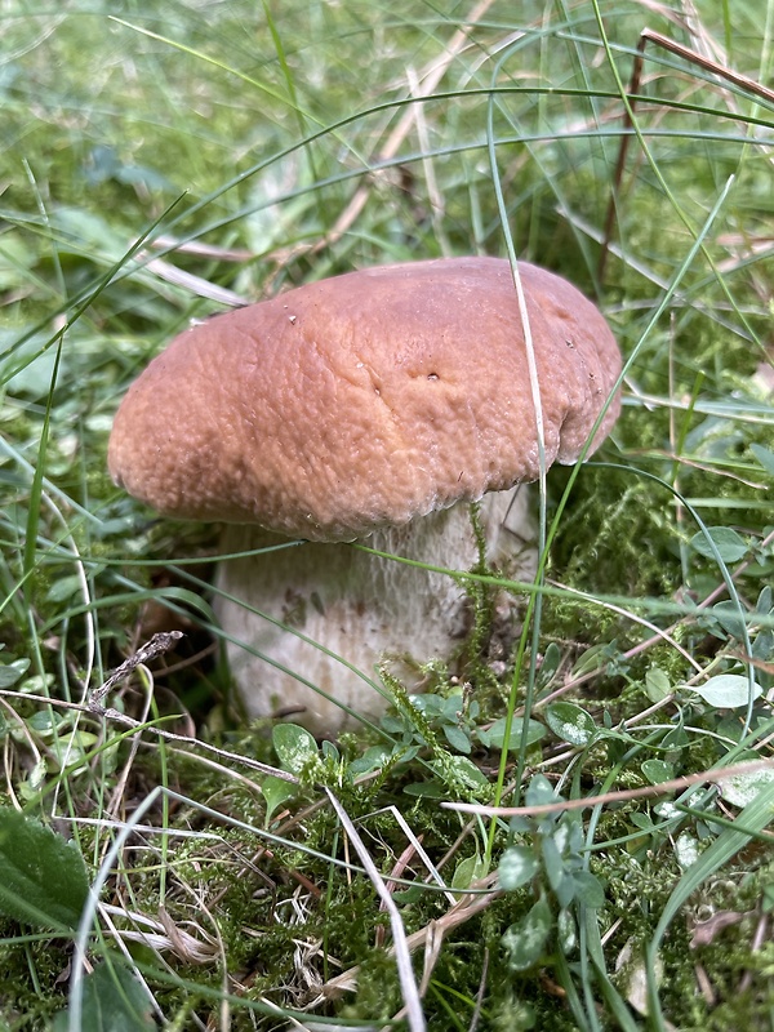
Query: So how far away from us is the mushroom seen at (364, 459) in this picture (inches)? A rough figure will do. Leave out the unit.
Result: 7
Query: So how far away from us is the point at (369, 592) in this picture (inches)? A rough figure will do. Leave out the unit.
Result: 9
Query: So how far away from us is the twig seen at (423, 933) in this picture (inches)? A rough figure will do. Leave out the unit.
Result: 6
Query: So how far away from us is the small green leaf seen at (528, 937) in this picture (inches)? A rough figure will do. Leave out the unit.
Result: 6
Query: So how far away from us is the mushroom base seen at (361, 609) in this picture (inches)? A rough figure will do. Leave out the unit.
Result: 9
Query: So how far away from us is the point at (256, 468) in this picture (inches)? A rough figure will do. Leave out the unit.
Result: 7
